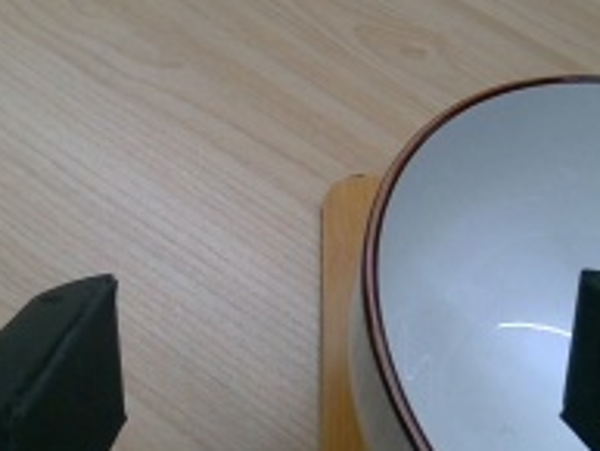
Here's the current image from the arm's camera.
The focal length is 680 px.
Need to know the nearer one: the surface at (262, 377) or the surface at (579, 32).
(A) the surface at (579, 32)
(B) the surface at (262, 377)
B
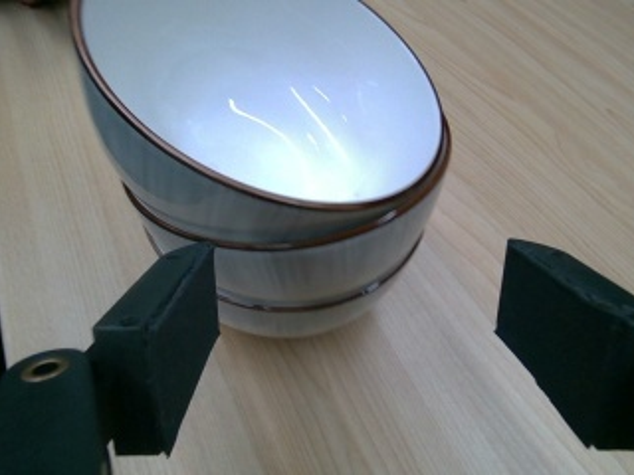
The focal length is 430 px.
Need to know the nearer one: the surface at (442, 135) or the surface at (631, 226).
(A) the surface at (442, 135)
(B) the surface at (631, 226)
A
